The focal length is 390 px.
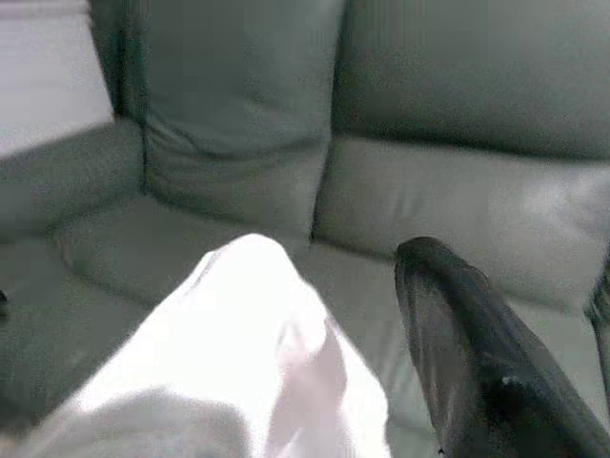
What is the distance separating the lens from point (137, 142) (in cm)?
96.6

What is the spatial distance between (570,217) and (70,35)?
106.1 centimetres

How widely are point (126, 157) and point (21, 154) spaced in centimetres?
20.8

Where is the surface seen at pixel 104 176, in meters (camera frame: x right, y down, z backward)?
(-0.477, -0.112, -0.905)

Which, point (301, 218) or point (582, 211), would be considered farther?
point (301, 218)

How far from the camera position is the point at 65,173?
2.796 ft

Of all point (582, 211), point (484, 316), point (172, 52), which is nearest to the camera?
point (484, 316)

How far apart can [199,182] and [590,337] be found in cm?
77.2

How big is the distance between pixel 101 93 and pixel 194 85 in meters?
0.296

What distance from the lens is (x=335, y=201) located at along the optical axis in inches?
31.83

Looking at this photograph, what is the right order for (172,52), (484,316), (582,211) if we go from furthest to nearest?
(172,52) > (582,211) > (484,316)

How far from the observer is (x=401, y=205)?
72.8cm

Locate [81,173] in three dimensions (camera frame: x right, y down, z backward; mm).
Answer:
(-512, -116, -872)

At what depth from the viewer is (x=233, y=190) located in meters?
0.843

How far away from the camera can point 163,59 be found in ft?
2.759

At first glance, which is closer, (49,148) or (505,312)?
(505,312)

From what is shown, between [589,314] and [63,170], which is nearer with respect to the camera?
[589,314]

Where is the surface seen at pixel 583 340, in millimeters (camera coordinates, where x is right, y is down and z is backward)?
(417, 174, -579)

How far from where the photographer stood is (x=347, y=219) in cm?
79.0

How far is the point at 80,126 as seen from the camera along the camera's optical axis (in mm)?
922

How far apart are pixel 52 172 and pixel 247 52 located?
499 millimetres

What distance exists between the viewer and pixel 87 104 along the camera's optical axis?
36.34 inches

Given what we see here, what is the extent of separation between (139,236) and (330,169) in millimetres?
430
